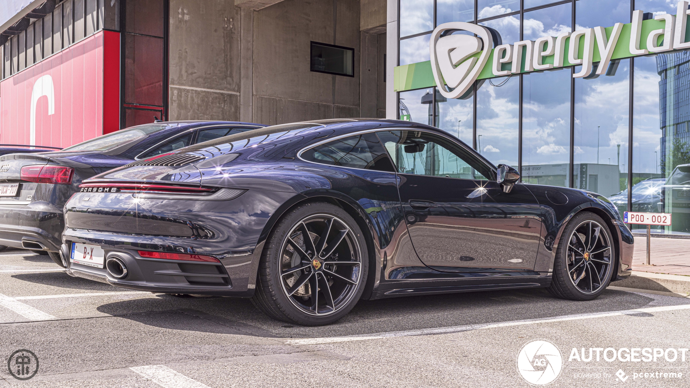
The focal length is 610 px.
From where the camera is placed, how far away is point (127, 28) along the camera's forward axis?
843 inches

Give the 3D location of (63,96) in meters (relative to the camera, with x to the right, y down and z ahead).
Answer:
(-10.93, -3.80, 23.80)

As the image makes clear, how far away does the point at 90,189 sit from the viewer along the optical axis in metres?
3.95

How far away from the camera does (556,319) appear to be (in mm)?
4336

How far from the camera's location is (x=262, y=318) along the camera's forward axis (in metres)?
3.96

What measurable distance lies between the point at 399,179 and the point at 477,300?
5.08 ft

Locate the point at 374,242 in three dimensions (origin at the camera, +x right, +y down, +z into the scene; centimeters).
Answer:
(19, 31, 395)

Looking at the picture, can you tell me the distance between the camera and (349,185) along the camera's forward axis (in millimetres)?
3895

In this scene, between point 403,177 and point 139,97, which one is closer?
point 403,177

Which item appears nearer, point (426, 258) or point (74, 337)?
point (74, 337)

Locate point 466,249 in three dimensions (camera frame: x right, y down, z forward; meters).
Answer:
(0.88, 0.41, 4.45)

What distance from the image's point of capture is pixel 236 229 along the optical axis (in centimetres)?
344

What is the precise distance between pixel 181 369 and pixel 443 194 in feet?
7.64

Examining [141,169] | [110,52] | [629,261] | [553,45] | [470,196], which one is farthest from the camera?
[110,52]

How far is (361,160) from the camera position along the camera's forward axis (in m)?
4.14

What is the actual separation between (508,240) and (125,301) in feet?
9.51

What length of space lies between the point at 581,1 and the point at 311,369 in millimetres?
12927

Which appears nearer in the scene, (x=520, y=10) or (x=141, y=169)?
(x=141, y=169)

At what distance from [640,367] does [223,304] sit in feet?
8.94

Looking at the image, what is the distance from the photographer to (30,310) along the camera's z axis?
3939mm

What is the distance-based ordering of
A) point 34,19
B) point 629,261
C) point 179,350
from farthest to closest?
1. point 34,19
2. point 629,261
3. point 179,350

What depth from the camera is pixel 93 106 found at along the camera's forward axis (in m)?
21.3

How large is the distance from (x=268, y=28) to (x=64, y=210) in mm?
21284
